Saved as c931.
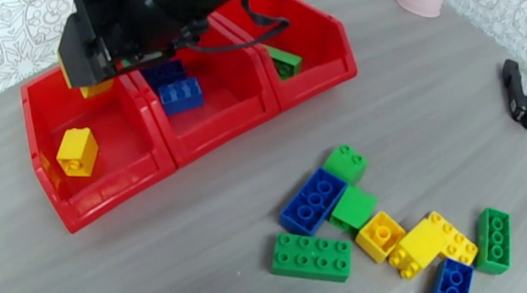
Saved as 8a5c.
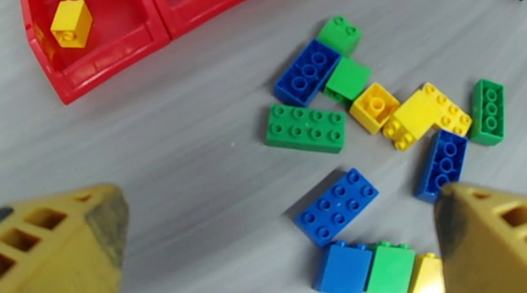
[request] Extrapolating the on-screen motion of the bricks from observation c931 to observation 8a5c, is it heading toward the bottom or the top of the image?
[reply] the top
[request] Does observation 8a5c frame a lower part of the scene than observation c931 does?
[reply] yes
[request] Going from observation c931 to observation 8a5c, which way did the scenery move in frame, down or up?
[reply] up
